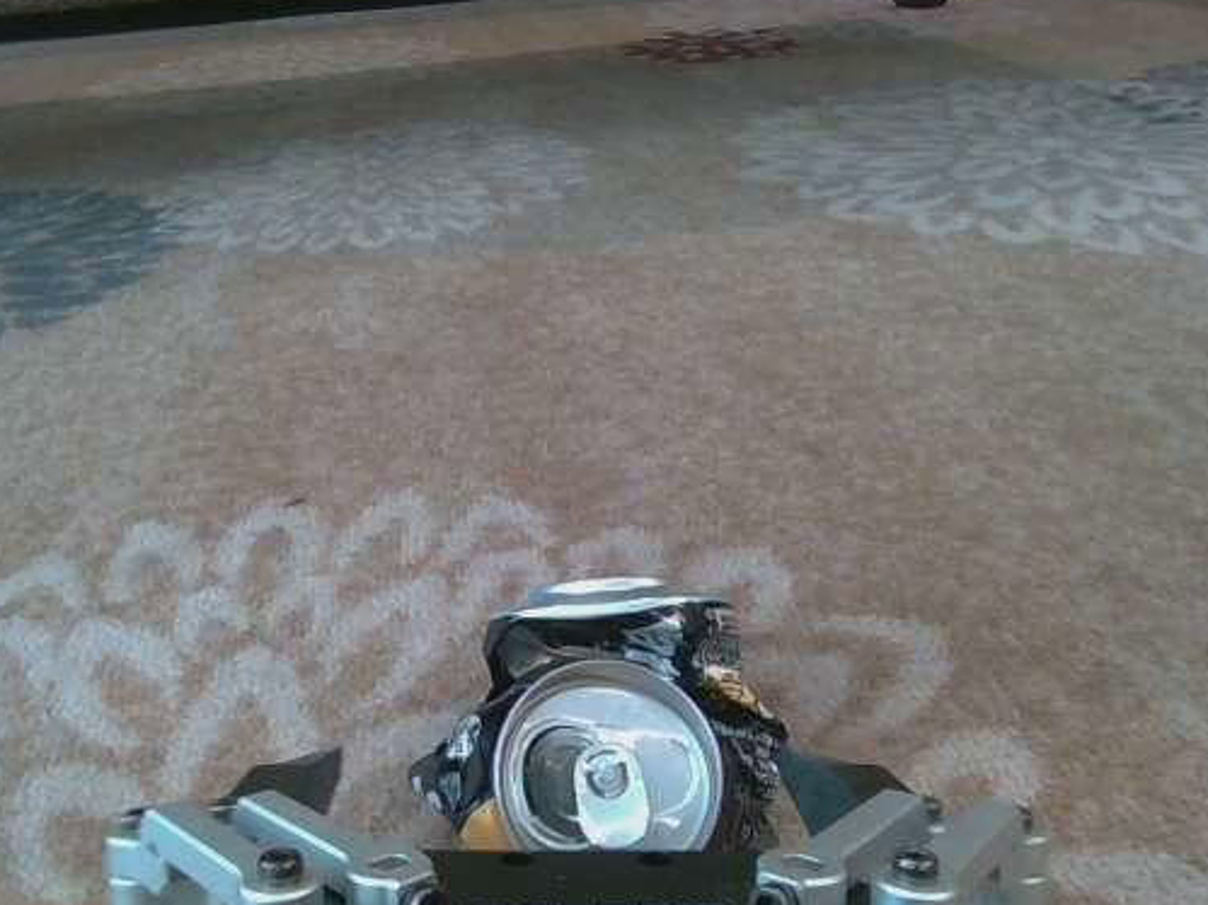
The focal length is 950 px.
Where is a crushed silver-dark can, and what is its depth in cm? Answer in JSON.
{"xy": [620, 736], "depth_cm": 21.2}
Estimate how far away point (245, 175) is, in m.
0.76
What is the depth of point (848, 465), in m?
0.36
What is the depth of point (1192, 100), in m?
0.75
